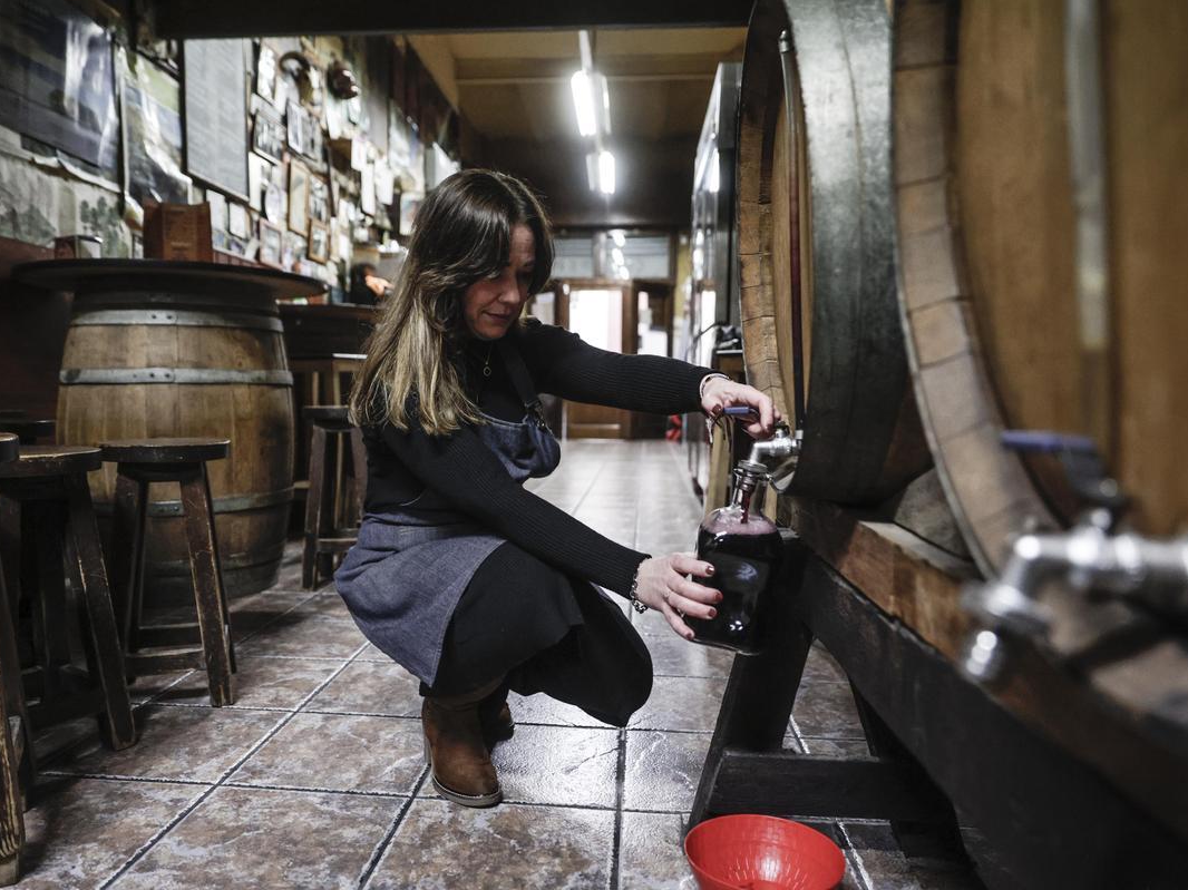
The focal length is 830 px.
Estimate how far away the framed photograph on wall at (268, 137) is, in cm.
552.0
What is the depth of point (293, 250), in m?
5.887
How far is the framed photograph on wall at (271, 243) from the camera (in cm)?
552.3
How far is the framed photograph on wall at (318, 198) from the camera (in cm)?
642.8
